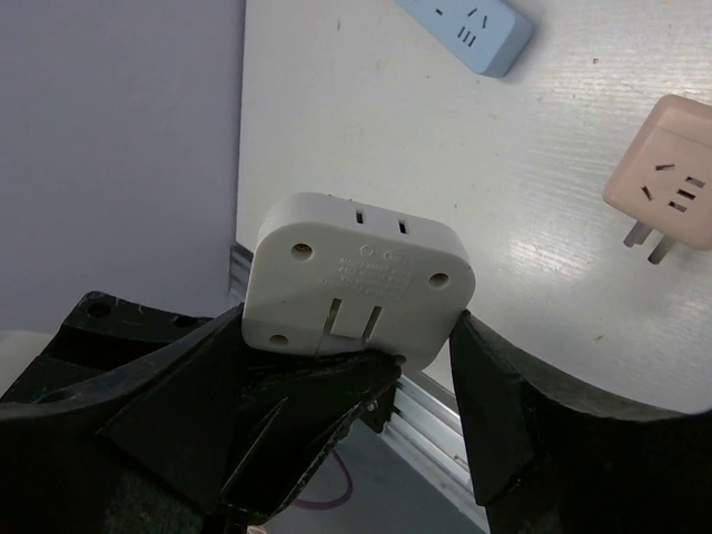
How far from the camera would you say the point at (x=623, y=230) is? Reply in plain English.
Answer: 27.2 centimeters.
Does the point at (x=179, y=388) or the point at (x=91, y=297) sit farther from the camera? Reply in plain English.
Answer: The point at (x=91, y=297) is further.
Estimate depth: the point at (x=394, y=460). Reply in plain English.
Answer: Its depth is about 46.8 centimeters.
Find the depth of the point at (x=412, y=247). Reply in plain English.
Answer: About 12.2 centimeters from the camera.
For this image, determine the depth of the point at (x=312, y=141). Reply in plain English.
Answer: The camera is 51.5 centimeters from the point at (x=312, y=141).
